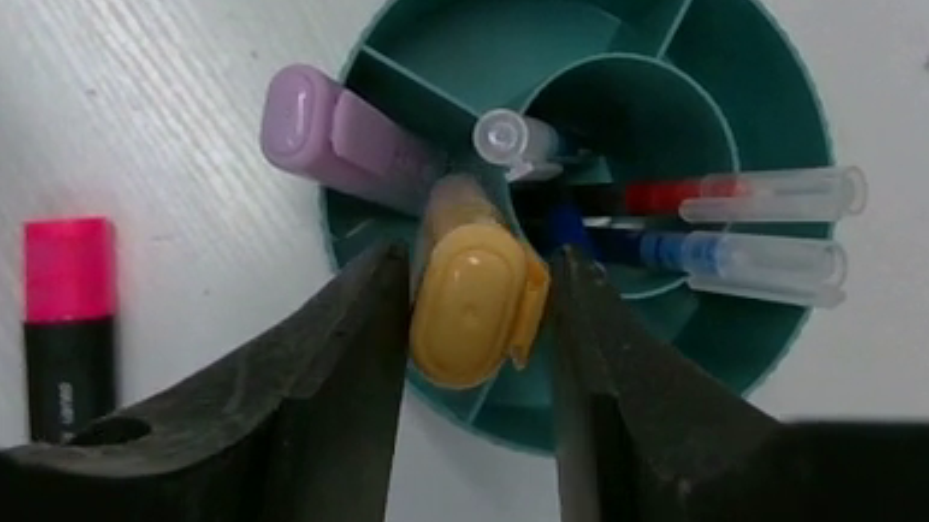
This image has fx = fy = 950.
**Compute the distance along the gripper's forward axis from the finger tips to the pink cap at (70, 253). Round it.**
The along-axis distance from the fingertips to the pink cap at (70, 253) works out to 8 cm.

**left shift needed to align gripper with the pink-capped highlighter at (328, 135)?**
Yes

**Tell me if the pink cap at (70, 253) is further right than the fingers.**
No

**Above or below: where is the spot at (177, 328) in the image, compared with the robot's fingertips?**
In the image, the spot at (177, 328) is below the robot's fingertips.

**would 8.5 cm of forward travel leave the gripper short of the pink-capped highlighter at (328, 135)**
No

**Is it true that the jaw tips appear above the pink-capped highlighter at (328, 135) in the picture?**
No.

